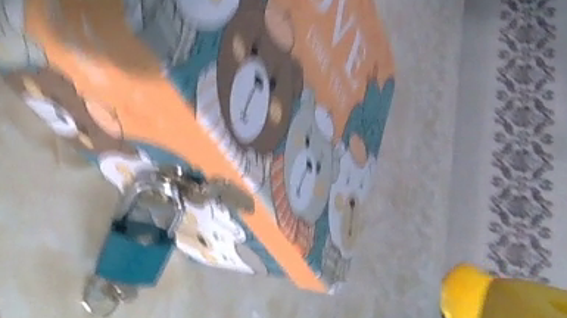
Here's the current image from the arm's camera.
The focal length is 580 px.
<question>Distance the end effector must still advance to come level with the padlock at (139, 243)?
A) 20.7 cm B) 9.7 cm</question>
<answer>B) 9.7 cm</answer>
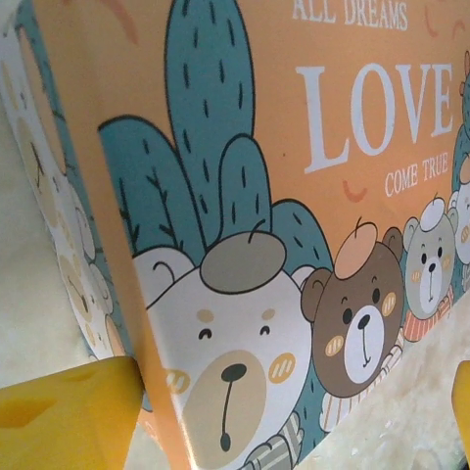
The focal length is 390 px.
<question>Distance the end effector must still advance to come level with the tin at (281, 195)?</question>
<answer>1.4 cm</answer>
